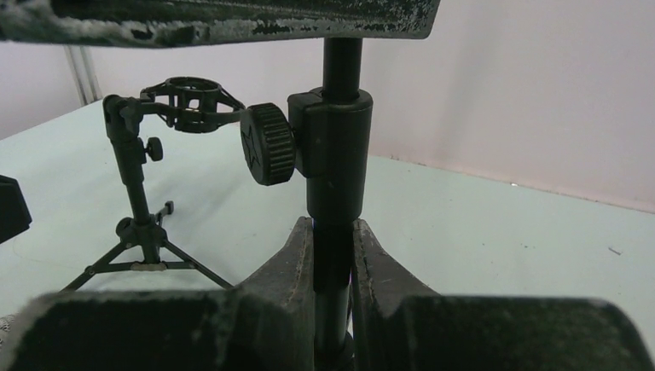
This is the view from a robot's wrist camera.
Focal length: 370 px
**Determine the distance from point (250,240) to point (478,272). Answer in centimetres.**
28.2 centimetres

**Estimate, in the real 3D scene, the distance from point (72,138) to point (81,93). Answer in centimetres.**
22.9 centimetres

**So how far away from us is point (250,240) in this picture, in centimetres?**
45.5 centimetres

